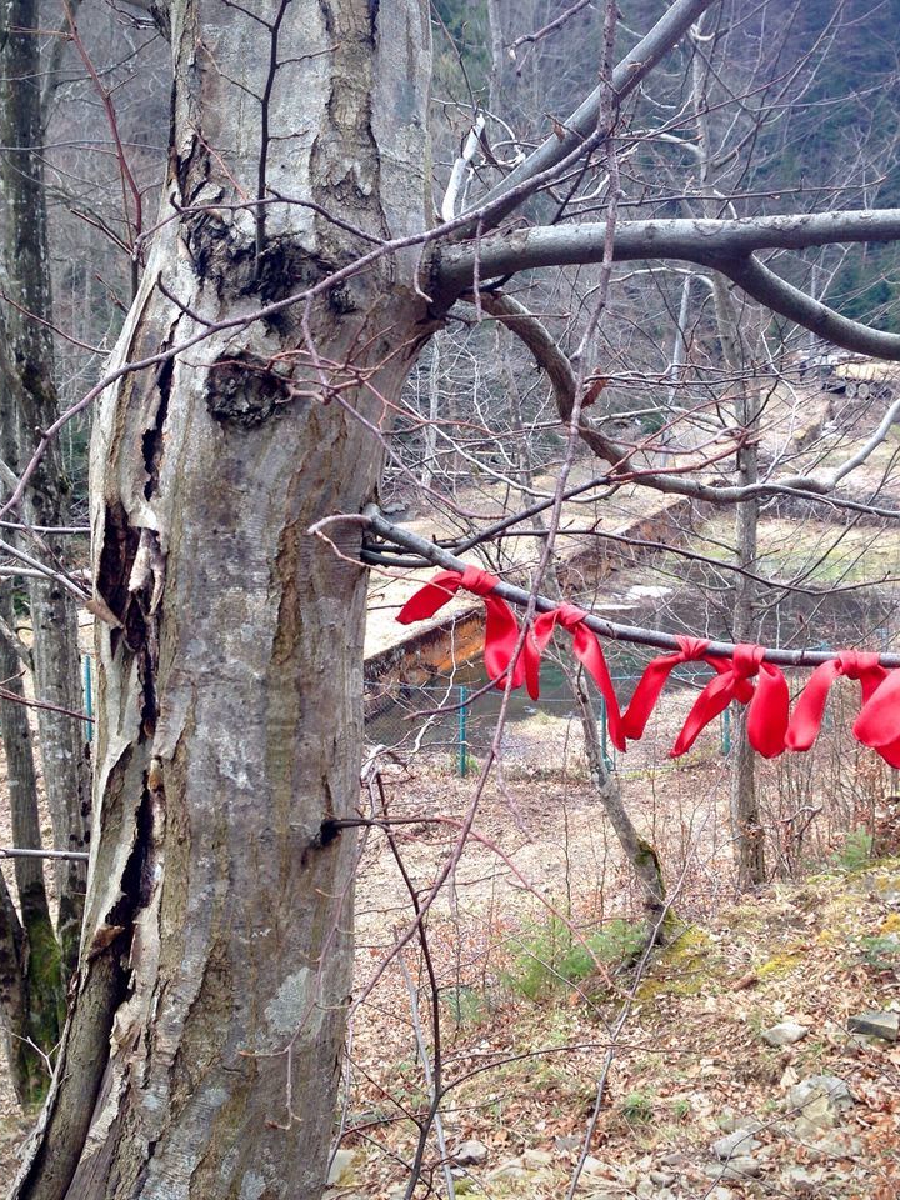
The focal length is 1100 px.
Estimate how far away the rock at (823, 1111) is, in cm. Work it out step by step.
Edge pixels: (786, 1102), (853, 1102)
True size: about 24.3 cm
Size in pixels = 853 - 786 = 67 px
Depth = focal length * true size / size in pixels = 1100 * 24.3 / 67 = 399.0 cm
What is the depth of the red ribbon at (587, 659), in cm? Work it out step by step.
Edge pixels: (560, 604), (621, 748)
True size: about 29.3 cm
Size in pixels = sqrt((621 - 560)^2 + (748 - 604)^2) = 156 px
Depth = focal length * true size / size in pixels = 1100 * 29.3 / 156 = 206.6 cm
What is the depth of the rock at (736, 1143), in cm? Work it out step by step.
Edge pixels: (710, 1150), (757, 1138)
True size: about 16.9 cm
Size in pixels = sqrt((757 - 710)^2 + (1150 - 1138)^2) = 49 px
Depth = focal length * true size / size in pixels = 1100 * 16.9 / 49 = 379.4 cm
